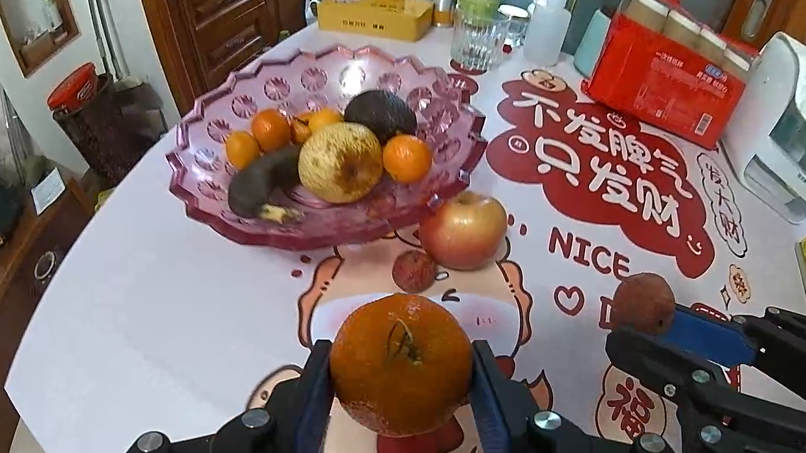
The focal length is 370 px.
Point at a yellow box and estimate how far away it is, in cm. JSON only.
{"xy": [374, 14], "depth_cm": 48.8}
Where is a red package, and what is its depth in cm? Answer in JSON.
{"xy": [667, 94], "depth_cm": 39.4}
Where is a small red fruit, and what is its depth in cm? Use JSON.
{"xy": [414, 270], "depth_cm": 26.4}
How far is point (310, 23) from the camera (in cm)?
149.1
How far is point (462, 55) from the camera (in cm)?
46.9
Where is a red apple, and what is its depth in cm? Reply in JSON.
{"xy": [463, 230], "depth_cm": 25.2}
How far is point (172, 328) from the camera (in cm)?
25.1
